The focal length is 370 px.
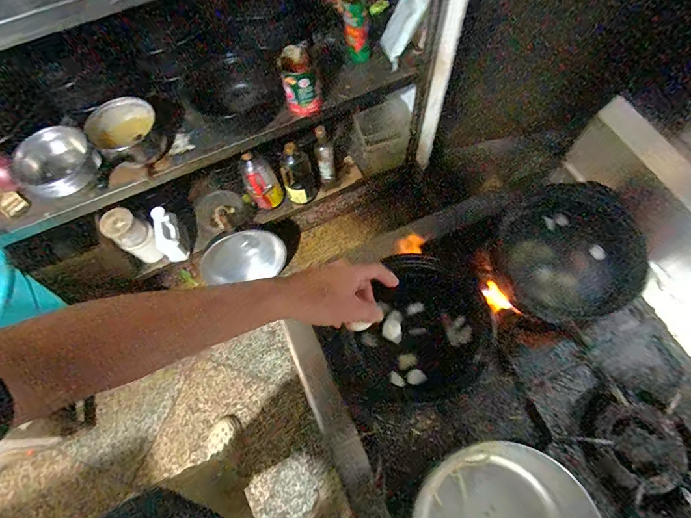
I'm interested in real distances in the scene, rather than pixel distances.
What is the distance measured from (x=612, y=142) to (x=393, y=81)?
0.635 meters

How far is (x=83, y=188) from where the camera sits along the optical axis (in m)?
0.961

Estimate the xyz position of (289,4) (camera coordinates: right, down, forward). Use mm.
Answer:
(-152, -697, 1022)

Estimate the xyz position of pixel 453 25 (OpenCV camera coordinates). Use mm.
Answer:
(286, -622, 993)

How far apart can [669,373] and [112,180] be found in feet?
4.110

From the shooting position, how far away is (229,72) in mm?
1044

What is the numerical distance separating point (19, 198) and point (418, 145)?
4.080 ft

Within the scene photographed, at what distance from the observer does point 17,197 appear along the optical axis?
3.319ft

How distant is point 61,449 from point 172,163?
3.709 feet

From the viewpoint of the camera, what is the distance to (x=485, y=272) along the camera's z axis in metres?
0.662

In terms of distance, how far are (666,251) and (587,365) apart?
0.261m

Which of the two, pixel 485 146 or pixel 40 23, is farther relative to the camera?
pixel 485 146

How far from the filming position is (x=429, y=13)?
97.5 centimetres

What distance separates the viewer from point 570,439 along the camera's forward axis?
1.914 feet

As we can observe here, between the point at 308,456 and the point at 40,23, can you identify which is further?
the point at 308,456

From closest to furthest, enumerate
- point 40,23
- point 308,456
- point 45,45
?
point 40,23, point 45,45, point 308,456

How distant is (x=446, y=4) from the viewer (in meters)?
0.936

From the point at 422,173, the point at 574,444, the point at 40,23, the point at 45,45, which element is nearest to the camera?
the point at 574,444

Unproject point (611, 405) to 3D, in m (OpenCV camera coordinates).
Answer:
(0.429, 0.236, 0.603)

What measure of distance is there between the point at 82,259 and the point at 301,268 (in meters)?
0.783

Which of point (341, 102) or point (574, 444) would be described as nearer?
point (574, 444)

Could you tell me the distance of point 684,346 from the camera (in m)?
0.631

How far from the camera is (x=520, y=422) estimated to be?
0.591 metres
